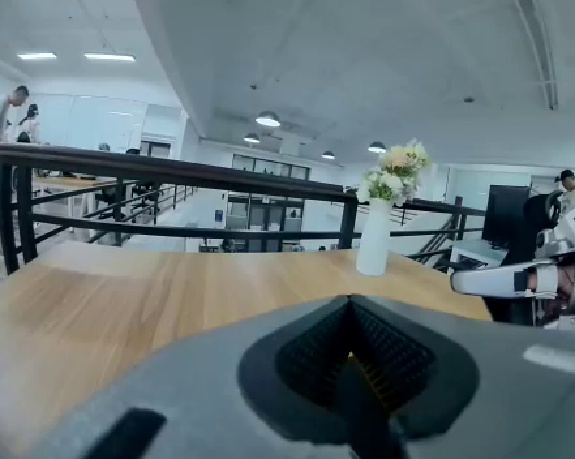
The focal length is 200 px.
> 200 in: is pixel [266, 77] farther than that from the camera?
No
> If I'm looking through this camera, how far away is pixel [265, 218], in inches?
Approximately 287.9 in
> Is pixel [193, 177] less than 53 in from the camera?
Yes
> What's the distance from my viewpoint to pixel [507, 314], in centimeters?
Approximately 11.3 cm
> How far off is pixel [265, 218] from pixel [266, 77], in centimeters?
Approximately 468.4 cm
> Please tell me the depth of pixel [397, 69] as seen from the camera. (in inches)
Approximately 97.2 in
